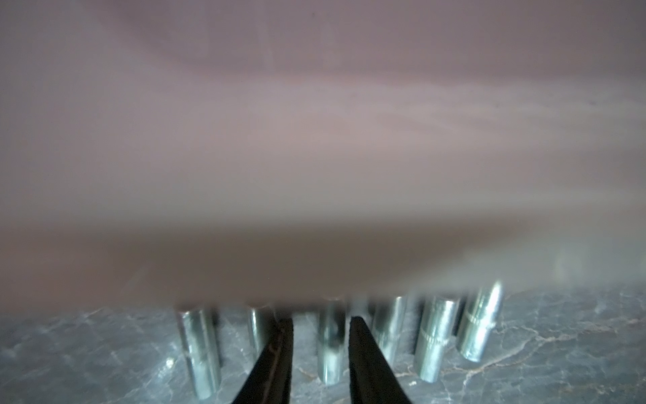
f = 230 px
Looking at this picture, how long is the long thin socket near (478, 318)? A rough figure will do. 3 cm
